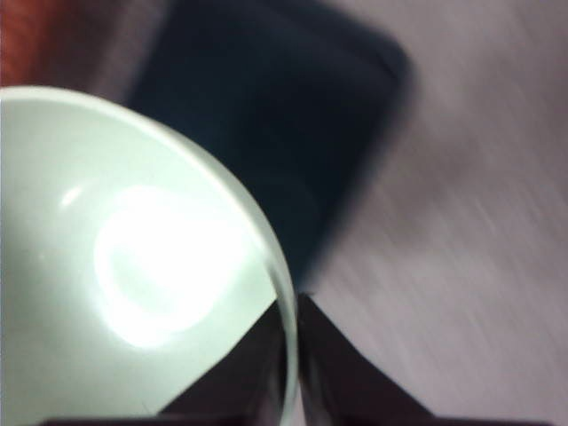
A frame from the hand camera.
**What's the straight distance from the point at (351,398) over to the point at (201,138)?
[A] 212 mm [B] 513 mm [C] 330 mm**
A

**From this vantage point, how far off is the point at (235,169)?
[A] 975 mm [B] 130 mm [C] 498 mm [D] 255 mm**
D

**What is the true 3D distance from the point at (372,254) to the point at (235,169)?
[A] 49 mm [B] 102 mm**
B

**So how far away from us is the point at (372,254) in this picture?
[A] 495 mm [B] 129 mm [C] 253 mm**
C

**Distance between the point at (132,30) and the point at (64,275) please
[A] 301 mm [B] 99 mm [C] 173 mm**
C

